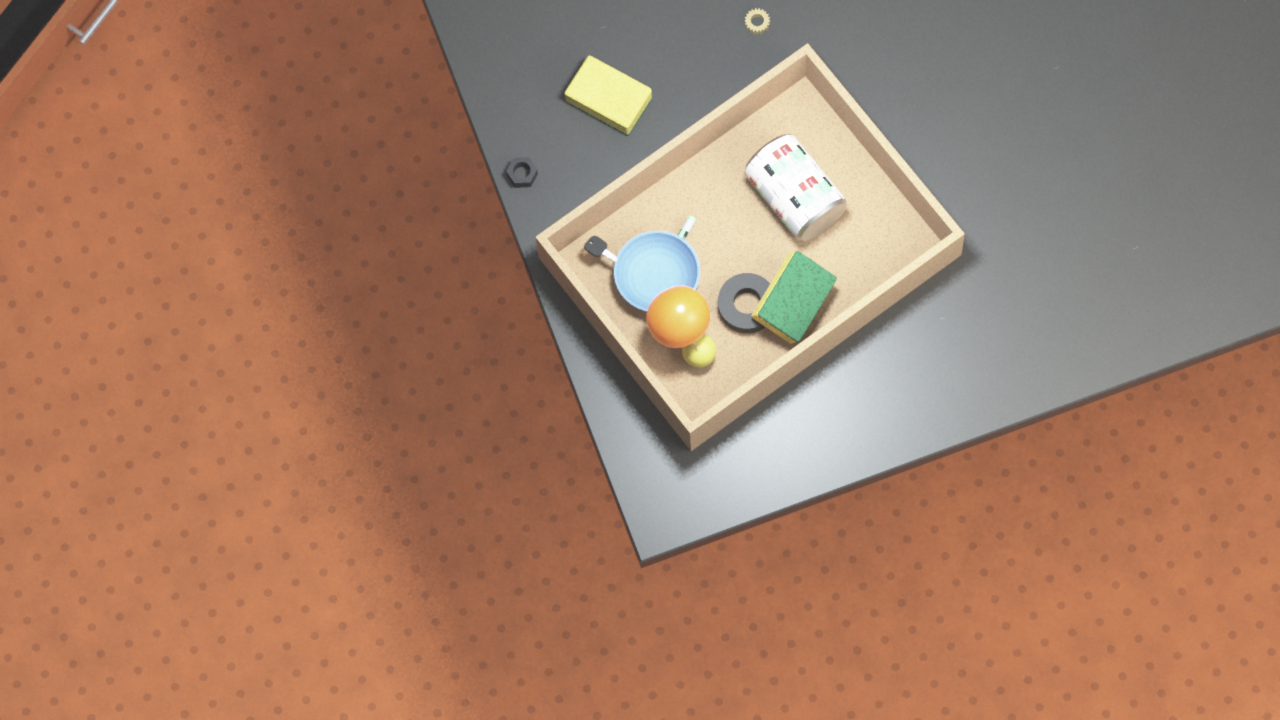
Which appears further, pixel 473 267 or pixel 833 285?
pixel 473 267

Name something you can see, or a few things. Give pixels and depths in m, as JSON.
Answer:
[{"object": "gear", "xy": [754, 15], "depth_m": 4.938}]

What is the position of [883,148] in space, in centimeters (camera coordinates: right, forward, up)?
(28.6, 481.1, 24.8)

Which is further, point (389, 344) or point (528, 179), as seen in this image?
point (389, 344)

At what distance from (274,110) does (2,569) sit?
0.74 m

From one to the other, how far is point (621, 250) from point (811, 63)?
0.32 m

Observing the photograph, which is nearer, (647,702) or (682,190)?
(682,190)

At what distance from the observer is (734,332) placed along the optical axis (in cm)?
482.1

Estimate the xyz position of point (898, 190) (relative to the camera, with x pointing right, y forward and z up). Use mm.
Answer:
(307, 4869, 201)

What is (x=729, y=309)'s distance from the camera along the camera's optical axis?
4.81 m

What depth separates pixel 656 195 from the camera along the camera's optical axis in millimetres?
4875

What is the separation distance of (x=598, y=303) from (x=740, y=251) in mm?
179

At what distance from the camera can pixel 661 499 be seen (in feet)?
15.63

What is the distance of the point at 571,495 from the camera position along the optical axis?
5511mm

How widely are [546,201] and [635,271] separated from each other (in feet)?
0.46

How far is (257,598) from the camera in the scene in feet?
17.98

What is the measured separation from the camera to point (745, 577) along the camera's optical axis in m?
5.47

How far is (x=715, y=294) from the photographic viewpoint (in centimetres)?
483.6
